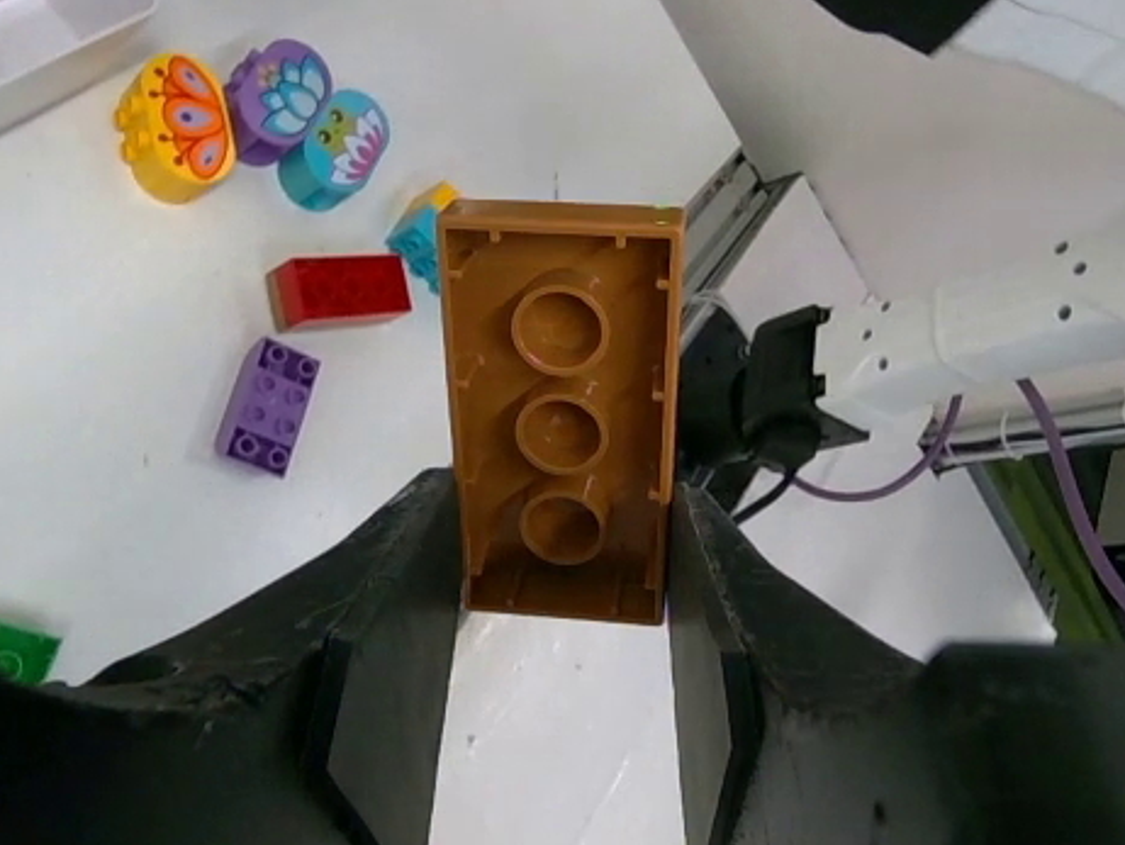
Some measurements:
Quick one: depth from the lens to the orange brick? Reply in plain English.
The picture puts the orange brick at a depth of 13.1 cm.

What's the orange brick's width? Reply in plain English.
The orange brick is roughly 3.2 cm across.

